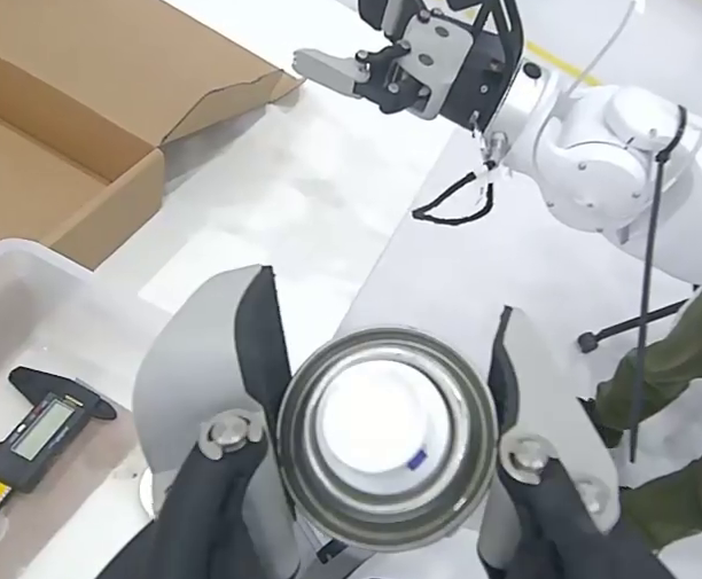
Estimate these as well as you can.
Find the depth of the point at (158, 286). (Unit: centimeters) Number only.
46.4
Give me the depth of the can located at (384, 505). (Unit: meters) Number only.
0.103
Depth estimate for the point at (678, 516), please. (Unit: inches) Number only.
39.0
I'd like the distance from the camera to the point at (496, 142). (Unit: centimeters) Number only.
41.0
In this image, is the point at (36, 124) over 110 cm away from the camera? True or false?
False.
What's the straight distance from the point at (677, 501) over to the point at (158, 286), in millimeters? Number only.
1047
